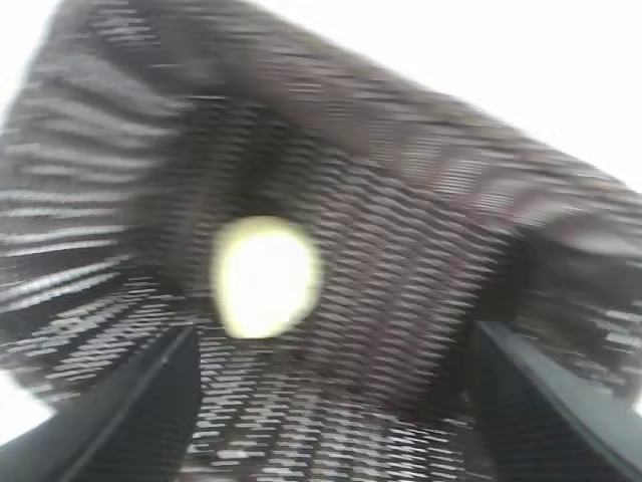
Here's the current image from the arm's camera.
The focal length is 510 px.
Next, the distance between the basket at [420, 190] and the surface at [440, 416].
13.3 cm
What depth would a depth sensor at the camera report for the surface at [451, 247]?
30.4 cm
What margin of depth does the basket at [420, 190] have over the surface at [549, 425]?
22.2 cm
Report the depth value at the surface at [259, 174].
31.6 cm
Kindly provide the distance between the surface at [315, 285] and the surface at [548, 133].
16.2 cm
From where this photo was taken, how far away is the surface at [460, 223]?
30.4 cm
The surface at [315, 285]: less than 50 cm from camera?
Yes
